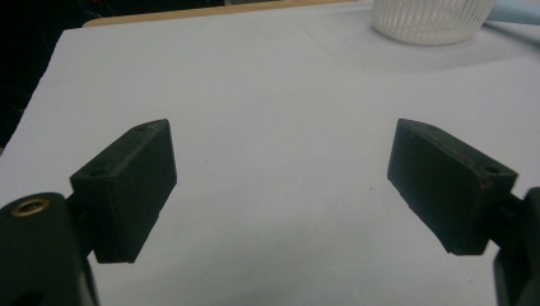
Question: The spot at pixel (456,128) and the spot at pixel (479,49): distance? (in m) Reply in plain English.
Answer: The straight-line distance between the spot at pixel (456,128) and the spot at pixel (479,49) is 0.170m.

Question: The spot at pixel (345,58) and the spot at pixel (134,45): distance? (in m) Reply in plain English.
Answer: The straight-line distance between the spot at pixel (345,58) and the spot at pixel (134,45) is 0.231m.

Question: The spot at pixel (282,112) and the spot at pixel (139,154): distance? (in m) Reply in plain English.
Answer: The straight-line distance between the spot at pixel (282,112) and the spot at pixel (139,154) is 0.153m.

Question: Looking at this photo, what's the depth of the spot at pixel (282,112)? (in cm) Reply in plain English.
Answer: In this image, the depth of the spot at pixel (282,112) is roughly 21.9cm.

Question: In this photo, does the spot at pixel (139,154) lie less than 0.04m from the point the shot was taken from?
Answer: Nope.

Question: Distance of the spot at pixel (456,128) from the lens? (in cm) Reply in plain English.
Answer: The spot at pixel (456,128) sits 20.8cm from the camera.

